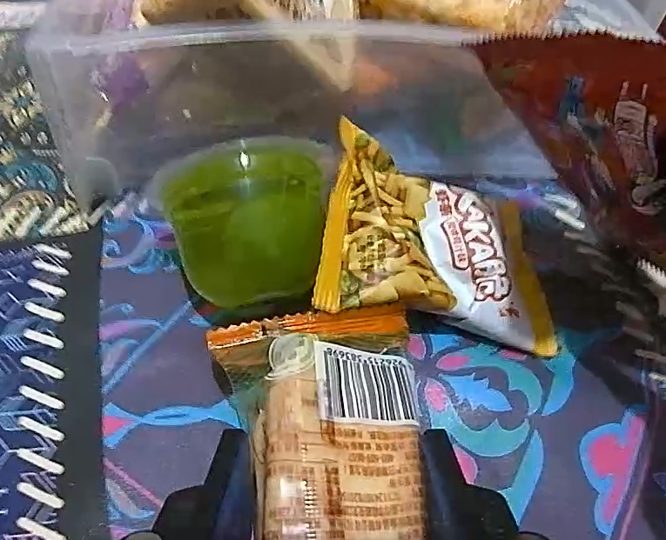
<question>More than 4.2 centimeters between the camera and the long orange cracker pack located at (x=340, y=514)? Yes or no?</question>
<answer>Yes</answer>
<question>Which of pixel (x=653, y=14) or pixel (x=150, y=333) is the shorter distance from the camera?</question>
<answer>Pixel (x=150, y=333)</answer>
<question>Depth estimate for pixel (x=563, y=503), please. In centimetres, please.</question>
<answer>Around 12.7 centimeters</answer>
<question>How far away does pixel (x=611, y=174) sit from the point where this was shot? In centimetres, please.</question>
<answer>Around 13.5 centimeters</answer>
<question>Find the depth of pixel (x=637, y=477). In centimetres, please.</question>
<answer>Around 13.2 centimeters</answer>
<question>Find the distance between pixel (x=27, y=314) and the camera. In centimetres, please.</question>
<answer>Around 15.2 centimeters</answer>
<question>What depth would a depth sensor at the camera report for pixel (x=346, y=36)? In centimetres, please.</question>
<answer>Around 15.5 centimeters</answer>
